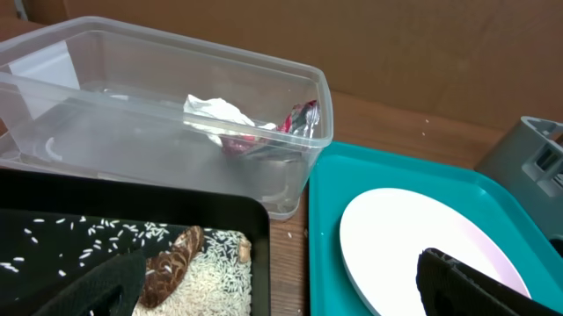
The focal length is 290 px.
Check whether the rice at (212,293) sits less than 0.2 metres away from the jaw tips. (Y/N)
Y.
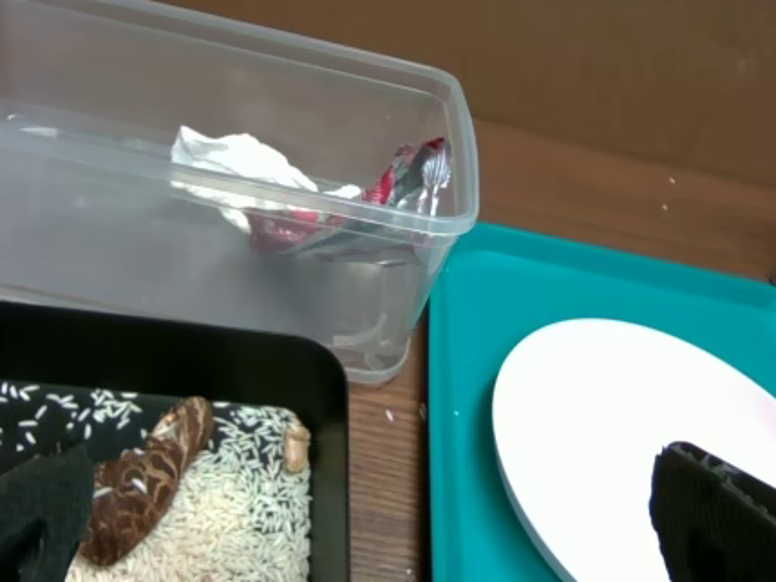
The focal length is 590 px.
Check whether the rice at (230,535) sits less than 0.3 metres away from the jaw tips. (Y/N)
Y.
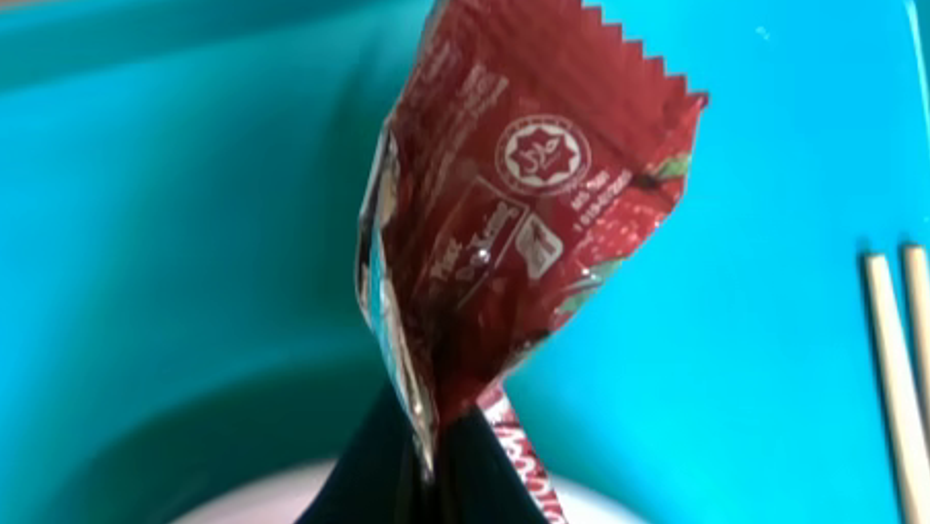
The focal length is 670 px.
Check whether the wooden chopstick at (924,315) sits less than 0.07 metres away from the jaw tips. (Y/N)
N.
